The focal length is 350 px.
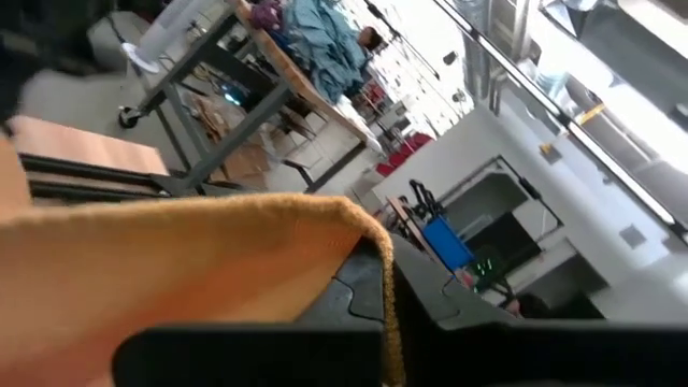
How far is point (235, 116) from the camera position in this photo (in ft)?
6.670

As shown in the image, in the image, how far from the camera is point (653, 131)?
2386 mm

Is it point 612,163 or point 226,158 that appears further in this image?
point 612,163

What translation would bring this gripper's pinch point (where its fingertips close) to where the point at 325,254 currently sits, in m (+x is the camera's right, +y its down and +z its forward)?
(-0.016, 0.001, 0.003)

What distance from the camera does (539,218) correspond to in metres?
3.362

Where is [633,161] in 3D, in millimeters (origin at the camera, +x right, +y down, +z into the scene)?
(2821, -296, 3340)

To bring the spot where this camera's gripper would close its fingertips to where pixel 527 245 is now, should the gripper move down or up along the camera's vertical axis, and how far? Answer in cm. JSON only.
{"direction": "down", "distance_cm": 50.2}

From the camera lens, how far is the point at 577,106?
354.4 cm

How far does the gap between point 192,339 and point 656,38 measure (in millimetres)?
3163

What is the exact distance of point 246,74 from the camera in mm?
2101

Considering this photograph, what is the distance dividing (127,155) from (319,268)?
790 mm

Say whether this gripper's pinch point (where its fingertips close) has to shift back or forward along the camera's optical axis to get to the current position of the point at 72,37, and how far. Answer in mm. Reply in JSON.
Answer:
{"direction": "forward", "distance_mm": 131}

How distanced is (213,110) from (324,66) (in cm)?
65.3

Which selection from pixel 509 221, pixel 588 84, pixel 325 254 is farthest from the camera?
pixel 509 221

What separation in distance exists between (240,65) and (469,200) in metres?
2.677

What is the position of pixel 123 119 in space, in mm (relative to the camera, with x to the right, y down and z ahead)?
(-1239, -409, 1952)

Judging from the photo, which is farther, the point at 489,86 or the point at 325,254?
the point at 489,86

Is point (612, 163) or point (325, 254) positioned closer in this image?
point (325, 254)

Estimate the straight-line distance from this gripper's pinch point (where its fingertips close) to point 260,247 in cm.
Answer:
3.8

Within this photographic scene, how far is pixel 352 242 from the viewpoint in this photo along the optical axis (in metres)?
0.107

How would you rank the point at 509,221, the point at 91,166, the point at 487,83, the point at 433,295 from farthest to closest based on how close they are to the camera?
1. the point at 487,83
2. the point at 509,221
3. the point at 91,166
4. the point at 433,295

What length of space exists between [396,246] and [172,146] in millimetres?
2408

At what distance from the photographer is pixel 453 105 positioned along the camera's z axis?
15.180 ft

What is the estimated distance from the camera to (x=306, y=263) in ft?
0.378

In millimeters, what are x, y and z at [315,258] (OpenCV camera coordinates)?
(-9, 22, 114)

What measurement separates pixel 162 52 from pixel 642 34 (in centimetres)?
339.8

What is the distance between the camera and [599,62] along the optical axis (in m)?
2.346
